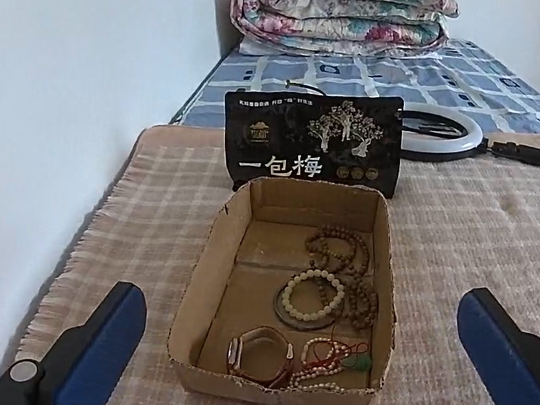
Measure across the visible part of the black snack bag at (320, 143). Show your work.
Actual size ≈ 23.0 cm
Endpoints: (225, 139), (400, 147)
Size in pixels = √((400 − 225)² + (147 − 139)²) = 175 px
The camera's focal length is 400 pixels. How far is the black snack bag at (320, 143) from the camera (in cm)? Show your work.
Depth = focal length × actual size / size in pixels = 400 × 23.0 / 175 = 52.6 cm
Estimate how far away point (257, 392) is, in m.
0.26
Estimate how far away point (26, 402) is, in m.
0.06
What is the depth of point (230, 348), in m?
0.30
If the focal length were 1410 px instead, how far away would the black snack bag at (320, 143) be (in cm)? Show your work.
Depth = focal length × actual size / size in pixels = 1410 × 23.0 / 175 = 185.3 cm
